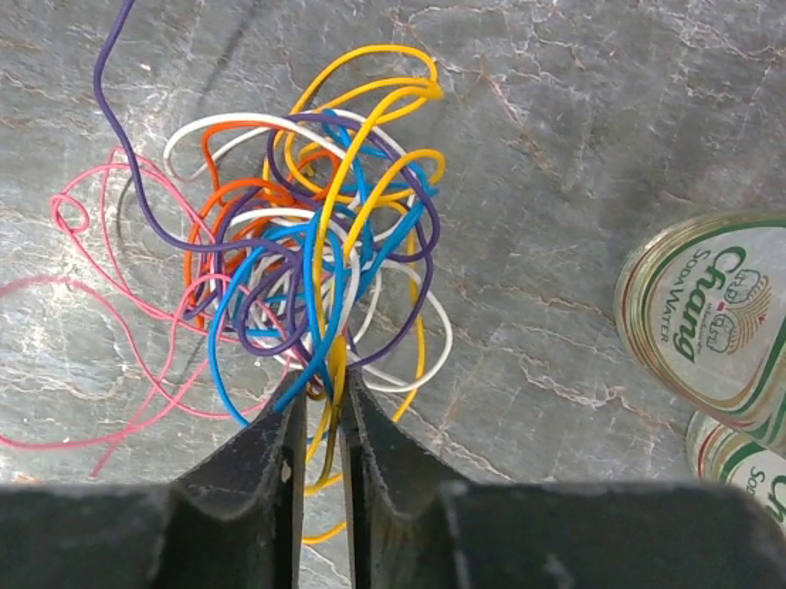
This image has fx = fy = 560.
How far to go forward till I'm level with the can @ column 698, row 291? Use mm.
I'd say 21 mm.
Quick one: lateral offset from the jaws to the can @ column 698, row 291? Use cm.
Maybe 10.5 cm to the right.
